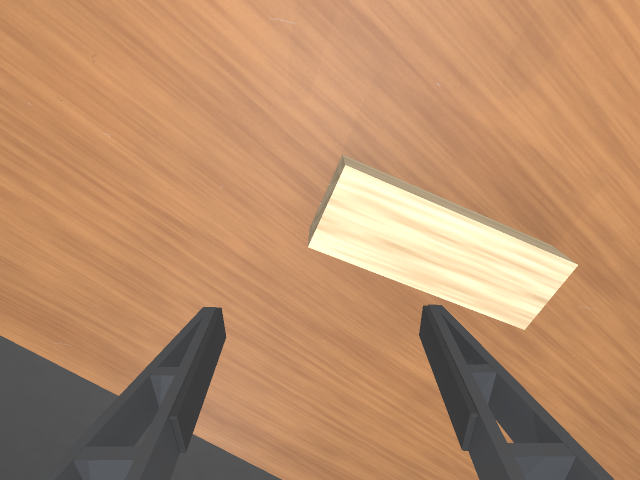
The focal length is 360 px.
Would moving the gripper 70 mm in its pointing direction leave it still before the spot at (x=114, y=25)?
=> no
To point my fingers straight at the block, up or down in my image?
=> up
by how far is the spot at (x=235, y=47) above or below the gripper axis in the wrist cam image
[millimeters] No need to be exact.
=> up by 84 mm
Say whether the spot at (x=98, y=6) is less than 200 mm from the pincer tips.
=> yes
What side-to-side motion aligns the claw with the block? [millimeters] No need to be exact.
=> right by 44 mm
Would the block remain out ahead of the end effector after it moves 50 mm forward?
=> no
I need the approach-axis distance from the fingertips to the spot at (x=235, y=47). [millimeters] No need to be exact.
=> 48 mm
